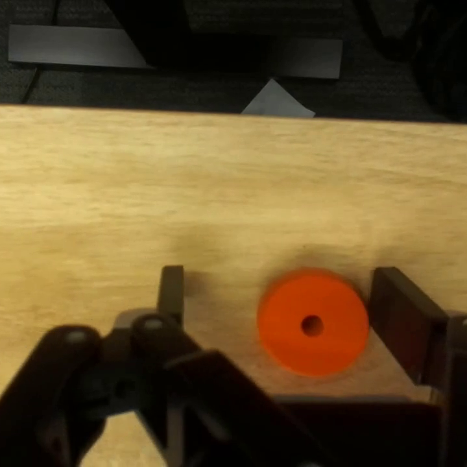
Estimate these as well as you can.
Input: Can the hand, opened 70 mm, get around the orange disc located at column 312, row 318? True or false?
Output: True.
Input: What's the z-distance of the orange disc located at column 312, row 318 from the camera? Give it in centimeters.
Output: 16.4
